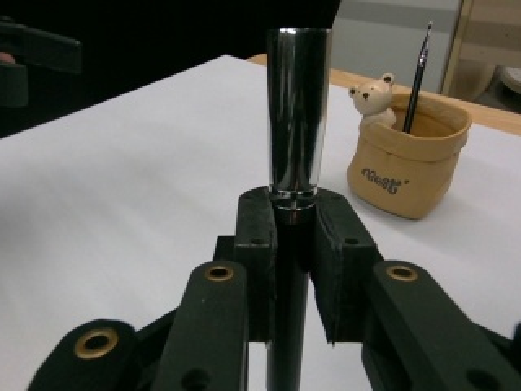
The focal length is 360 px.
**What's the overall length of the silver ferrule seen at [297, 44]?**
I make the silver ferrule seen at [297, 44] about 3.8 cm.

